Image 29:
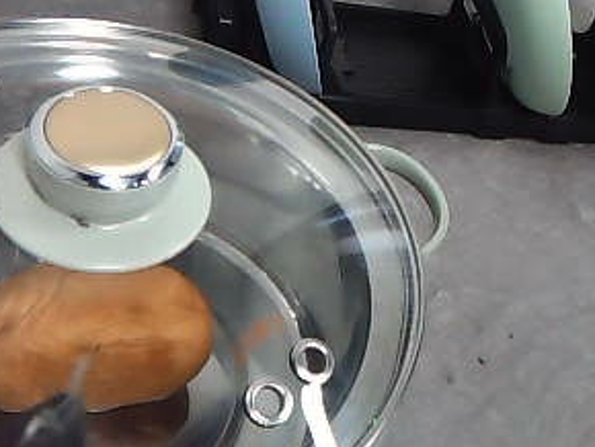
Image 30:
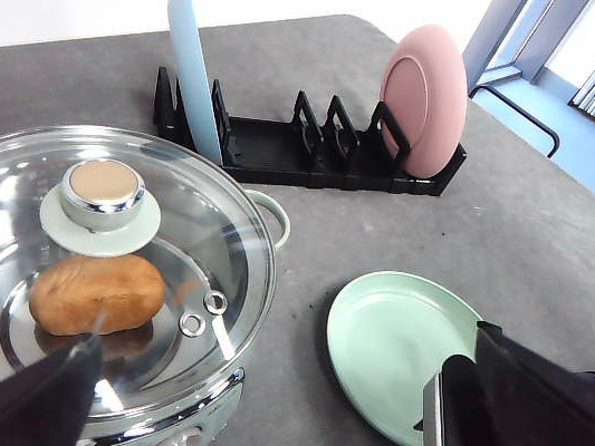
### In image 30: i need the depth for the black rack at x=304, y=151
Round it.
Its depth is about 69cm.

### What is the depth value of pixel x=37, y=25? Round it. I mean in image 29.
That's 42cm.

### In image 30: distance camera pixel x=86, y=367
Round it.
It's roughly 10cm from the lens.

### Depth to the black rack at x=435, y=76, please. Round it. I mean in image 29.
68cm.

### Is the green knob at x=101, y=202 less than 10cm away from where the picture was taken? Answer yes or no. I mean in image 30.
no

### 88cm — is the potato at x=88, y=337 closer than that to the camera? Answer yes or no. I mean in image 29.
yes

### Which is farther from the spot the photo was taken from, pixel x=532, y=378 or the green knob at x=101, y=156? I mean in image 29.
Pixel x=532, y=378 sits farther back.

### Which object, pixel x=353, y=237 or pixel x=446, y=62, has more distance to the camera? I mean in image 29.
Looks like pixel x=446, y=62.

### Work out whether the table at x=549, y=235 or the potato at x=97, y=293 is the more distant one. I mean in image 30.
That's the table.

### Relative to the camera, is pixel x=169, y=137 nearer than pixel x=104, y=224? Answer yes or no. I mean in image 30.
no

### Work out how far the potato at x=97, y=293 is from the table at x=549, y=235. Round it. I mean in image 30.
Around 66cm.

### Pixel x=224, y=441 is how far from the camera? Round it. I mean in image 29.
Pixel x=224, y=441 sits about 41cm away.

